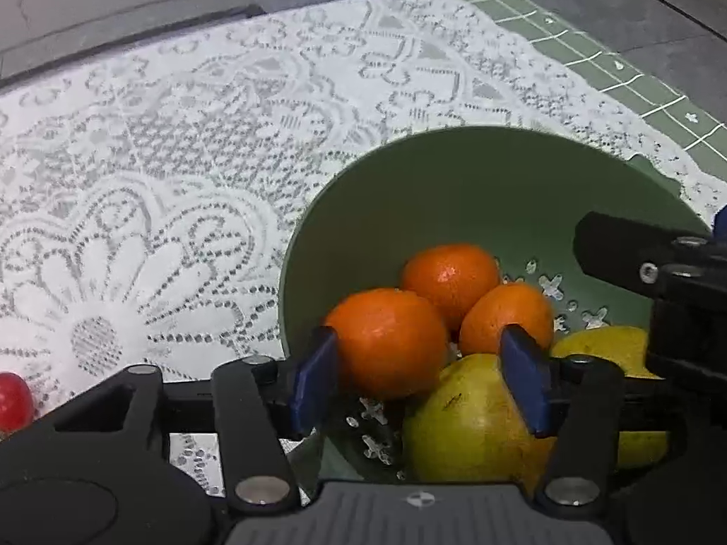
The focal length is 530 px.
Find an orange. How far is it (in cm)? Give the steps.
Pixel: (391, 334)
Opposite edges: (371, 290), (411, 394)
Apparent size = √((411 - 371)² + (394 - 290)²) = 111 px
Physical size ≈ 3.9 cm
Distance = focal length · physical size / apparent size = 530 · 3.9 / 111 = 18.6 cm
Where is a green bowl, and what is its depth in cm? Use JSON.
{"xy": [505, 190], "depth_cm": 27.1}
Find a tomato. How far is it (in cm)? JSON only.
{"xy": [6, 398], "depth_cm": 17.6}
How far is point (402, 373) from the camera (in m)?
0.17
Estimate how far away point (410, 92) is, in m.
0.42
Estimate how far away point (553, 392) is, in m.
0.10
